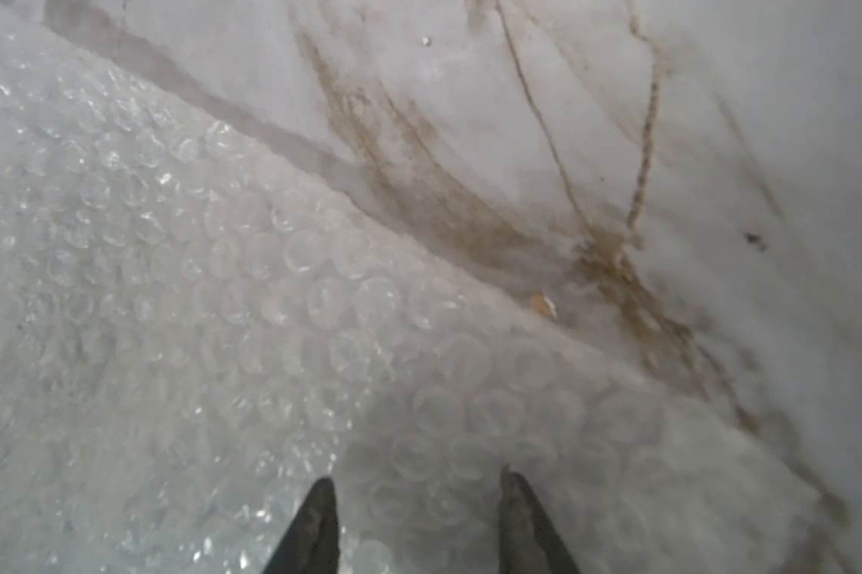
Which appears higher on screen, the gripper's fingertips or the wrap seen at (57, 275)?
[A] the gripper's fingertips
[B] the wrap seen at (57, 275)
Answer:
B
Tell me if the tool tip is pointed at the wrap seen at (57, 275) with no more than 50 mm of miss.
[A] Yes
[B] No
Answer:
B
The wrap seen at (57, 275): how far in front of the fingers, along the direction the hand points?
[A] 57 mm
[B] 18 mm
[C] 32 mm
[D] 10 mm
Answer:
A
